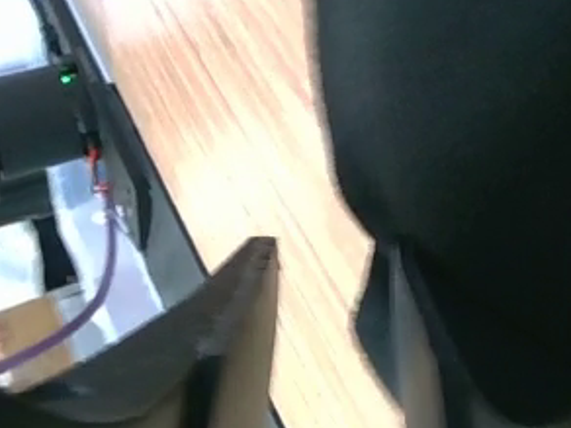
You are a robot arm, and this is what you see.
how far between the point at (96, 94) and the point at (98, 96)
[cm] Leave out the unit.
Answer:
0.3
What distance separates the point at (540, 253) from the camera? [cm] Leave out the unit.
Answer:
11.0
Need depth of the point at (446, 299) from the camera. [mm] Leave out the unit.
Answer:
104
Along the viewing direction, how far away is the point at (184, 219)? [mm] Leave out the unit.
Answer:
400
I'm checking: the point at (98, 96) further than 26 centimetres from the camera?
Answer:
Yes.
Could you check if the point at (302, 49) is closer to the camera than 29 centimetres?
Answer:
Yes.
